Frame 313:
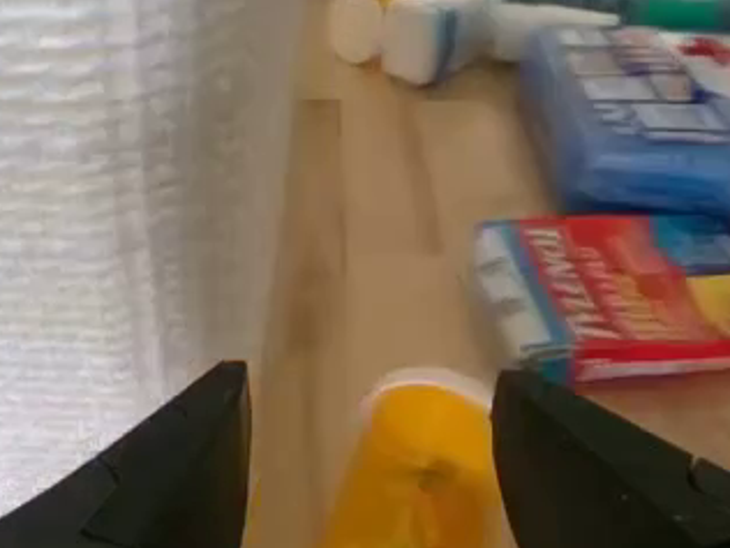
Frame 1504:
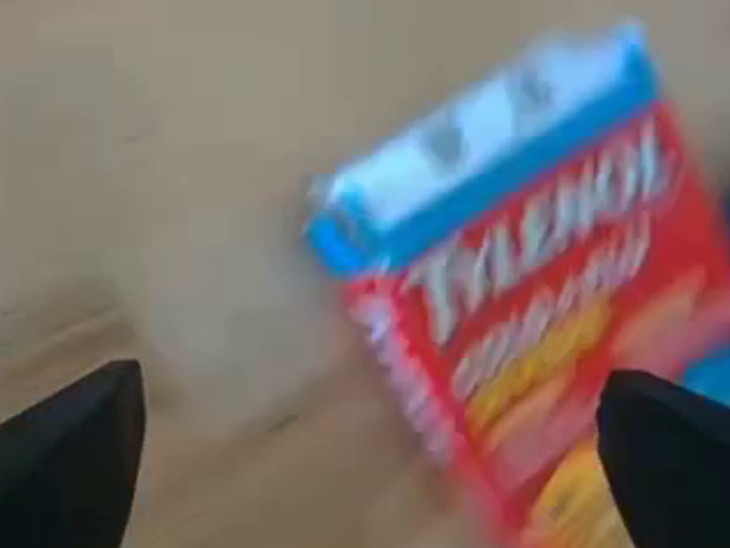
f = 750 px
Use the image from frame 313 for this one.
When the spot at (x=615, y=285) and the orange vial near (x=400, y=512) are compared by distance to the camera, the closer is the orange vial near (x=400, y=512).
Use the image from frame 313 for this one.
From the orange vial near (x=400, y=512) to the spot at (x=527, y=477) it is 134 mm.
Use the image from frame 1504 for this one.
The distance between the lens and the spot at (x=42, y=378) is 150 mm.
